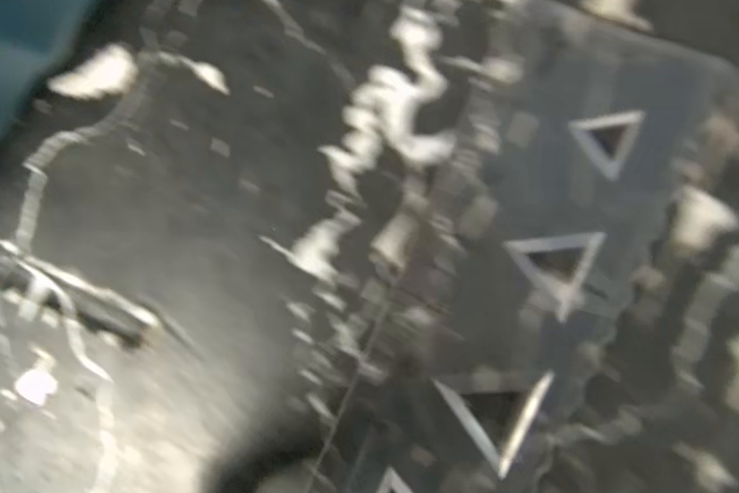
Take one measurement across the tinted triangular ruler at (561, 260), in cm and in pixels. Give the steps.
True size: about 1.2 cm
Opposite edges: (533, 283), (599, 232)
Apparent size = sqrt((599 - 533)^2 + (283 - 232)^2) = 83 px
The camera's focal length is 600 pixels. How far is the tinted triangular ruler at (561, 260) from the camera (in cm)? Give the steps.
Depth = focal length * true size / apparent size = 600 * 1.2 / 83 = 8.7 cm
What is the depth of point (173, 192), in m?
0.10
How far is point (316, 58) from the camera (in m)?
0.10
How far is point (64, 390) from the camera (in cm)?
10.9
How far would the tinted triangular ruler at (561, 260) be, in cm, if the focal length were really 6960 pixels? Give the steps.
Depth = focal length * true size / apparent size = 6960 * 1.2 / 83 = 100.6 cm
